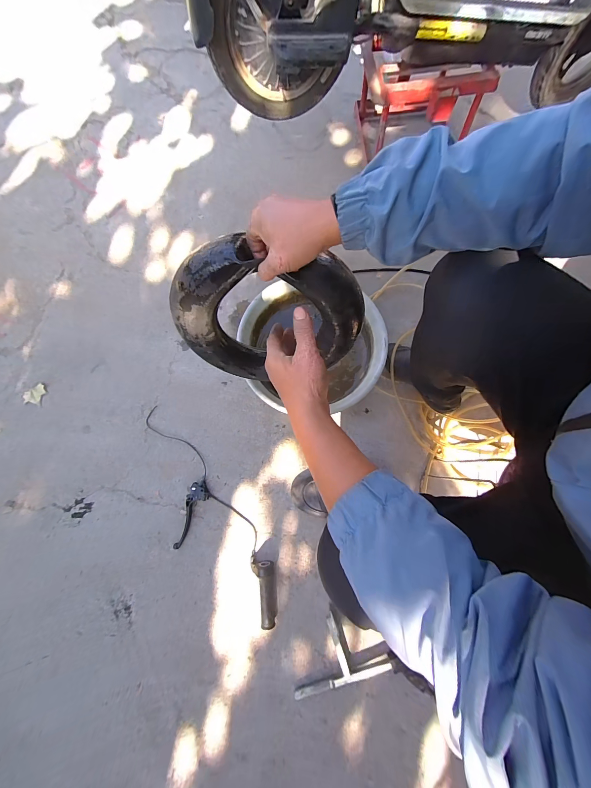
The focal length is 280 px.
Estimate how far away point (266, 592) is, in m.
0.644
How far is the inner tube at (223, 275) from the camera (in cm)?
48.3
